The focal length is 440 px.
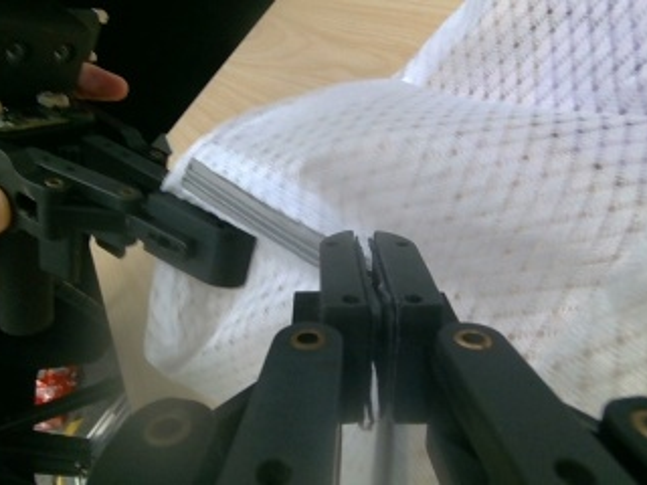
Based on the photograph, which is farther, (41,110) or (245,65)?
(245,65)

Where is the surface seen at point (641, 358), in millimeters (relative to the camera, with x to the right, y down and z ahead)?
(85, 31, 116)

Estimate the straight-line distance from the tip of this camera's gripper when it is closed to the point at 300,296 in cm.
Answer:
2.8

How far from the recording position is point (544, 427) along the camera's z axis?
0.166ft

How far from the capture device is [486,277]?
148 mm

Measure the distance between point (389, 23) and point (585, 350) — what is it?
0.23 m

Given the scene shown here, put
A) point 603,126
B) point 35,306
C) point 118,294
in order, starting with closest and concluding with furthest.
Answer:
point 603,126, point 35,306, point 118,294

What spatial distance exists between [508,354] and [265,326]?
8.1cm

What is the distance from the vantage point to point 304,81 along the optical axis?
1.007 ft

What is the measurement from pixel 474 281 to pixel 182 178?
3.94 inches

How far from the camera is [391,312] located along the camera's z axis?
0.245 feet

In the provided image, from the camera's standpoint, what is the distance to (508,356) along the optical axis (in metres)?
0.06

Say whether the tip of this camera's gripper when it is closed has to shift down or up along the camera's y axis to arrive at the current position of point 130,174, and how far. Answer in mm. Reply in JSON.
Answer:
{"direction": "up", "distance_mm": 28}

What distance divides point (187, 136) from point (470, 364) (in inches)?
14.61

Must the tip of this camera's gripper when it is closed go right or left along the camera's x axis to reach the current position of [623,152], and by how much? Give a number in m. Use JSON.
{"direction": "right", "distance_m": 0.085}

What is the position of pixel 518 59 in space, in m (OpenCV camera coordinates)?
(0.077, -0.072, 0.172)

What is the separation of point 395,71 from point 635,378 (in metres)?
0.20

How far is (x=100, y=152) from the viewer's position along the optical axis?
14.6 centimetres

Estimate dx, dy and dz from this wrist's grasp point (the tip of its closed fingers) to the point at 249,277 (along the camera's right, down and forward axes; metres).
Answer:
(-0.031, 0.004, 0.016)

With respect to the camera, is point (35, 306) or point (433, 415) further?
point (35, 306)

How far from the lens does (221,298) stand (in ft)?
0.45

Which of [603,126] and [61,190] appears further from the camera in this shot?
[603,126]

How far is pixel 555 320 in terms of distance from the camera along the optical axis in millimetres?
135

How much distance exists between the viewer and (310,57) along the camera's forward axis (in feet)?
1.04

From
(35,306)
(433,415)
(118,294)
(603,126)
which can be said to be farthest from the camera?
(118,294)

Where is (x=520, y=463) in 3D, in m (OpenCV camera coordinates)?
(0.021, 0.023, 0.046)
